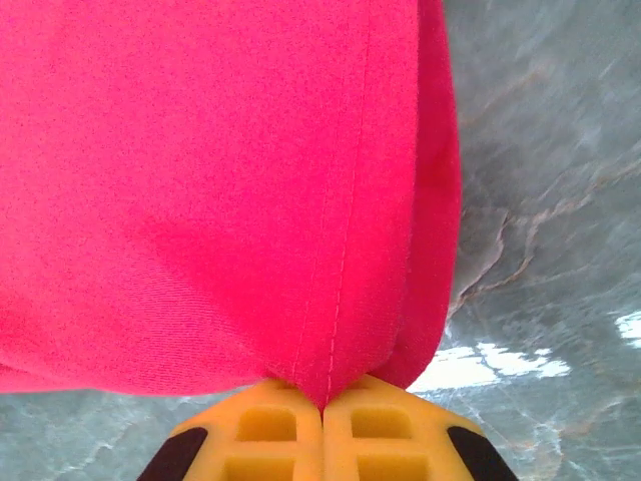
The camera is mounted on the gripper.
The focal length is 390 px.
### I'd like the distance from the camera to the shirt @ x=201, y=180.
13.3cm

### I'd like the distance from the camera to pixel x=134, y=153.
14.0cm

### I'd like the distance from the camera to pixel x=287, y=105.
12.6cm

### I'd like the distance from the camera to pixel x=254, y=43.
12.9cm

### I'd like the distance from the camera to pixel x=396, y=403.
7.1cm

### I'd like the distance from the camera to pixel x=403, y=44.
11.5cm

